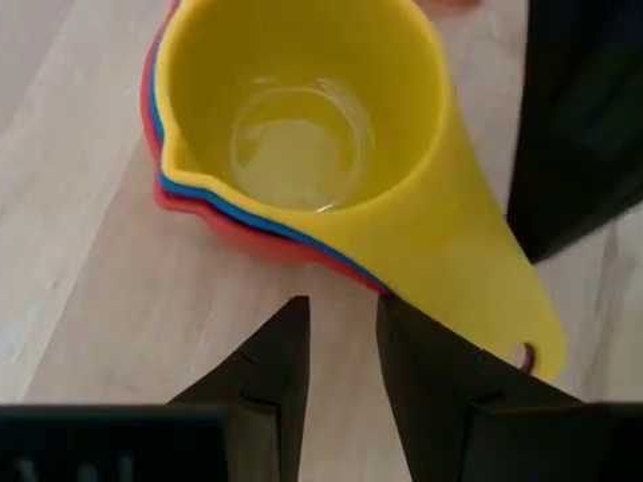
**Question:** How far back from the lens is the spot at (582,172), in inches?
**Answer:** Depth: 3.7 inches.

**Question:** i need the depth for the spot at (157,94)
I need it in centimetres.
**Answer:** It's roughly 10.2 centimetres from the lens.

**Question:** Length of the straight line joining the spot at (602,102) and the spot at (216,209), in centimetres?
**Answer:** Looks like 8.4 centimetres.

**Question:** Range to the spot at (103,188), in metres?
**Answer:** 0.157 metres, roughly.

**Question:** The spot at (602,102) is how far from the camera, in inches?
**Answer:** Its depth is about 3.4 inches.

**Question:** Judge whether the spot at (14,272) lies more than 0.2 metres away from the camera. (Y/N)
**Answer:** N.

